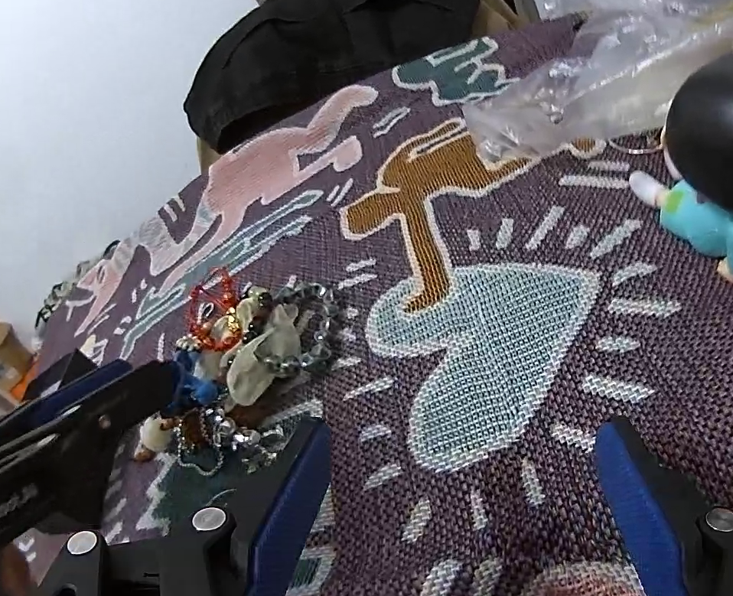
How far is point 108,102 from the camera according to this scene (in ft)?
4.956

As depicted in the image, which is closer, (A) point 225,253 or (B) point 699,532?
(B) point 699,532

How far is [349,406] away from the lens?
21.2 centimetres

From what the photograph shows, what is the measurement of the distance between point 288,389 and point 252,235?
0.194 meters

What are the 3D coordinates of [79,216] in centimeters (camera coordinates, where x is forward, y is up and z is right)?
(176.8, 34.8, -127.7)

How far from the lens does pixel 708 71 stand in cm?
11.4

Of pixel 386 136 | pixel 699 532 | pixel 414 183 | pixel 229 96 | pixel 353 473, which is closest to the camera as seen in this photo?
pixel 699 532

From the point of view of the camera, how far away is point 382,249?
28.0cm

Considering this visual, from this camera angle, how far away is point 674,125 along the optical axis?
12.9 centimetres

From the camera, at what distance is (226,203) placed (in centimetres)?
47.9

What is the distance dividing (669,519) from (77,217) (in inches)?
86.71

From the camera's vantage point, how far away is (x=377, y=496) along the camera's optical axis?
172mm

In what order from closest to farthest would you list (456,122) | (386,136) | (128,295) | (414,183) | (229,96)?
(414,183) < (456,122) < (386,136) < (128,295) < (229,96)

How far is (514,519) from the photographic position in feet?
0.446

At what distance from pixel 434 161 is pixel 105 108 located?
173.8 cm

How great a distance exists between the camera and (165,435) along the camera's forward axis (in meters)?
0.255

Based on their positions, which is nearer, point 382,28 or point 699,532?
point 699,532

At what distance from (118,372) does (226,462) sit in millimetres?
72

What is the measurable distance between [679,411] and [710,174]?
8.0cm

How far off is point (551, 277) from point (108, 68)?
184.7 centimetres

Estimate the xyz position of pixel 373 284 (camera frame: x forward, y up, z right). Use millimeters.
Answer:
(262, 7, 4)

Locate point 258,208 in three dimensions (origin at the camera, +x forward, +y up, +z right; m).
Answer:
(0.433, 0.083, -0.103)

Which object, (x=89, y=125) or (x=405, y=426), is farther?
(x=89, y=125)
